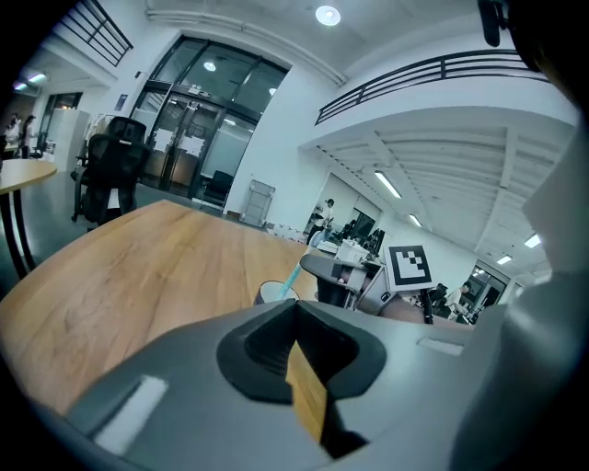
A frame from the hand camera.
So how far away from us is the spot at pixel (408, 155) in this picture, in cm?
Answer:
about 185.8 centimetres
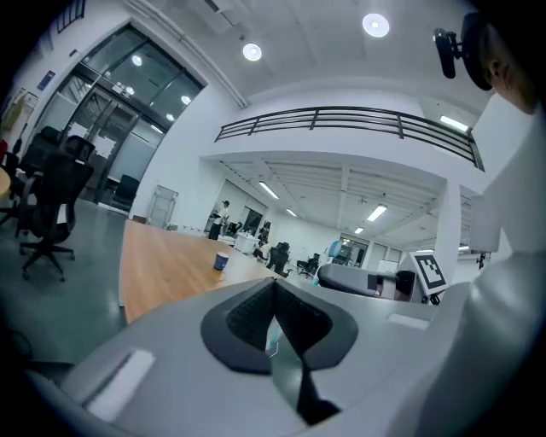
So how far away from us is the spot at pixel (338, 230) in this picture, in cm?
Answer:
about 519.6 centimetres
